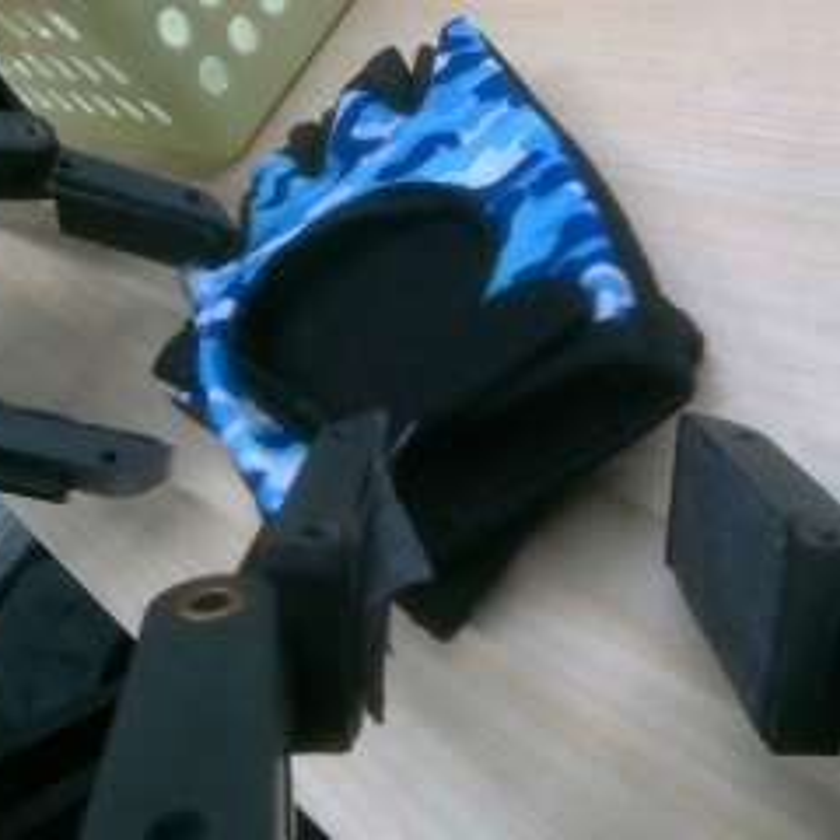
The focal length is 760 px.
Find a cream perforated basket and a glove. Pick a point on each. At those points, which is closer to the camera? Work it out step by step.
Cream perforated basket: at (152, 75), depth: about 19.9 cm
Glove: at (435, 292), depth: about 13.0 cm
Comparison: 13.0 < 19.9
Closer to the camera: glove
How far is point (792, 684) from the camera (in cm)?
7.3
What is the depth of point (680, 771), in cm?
11.0
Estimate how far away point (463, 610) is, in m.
0.131
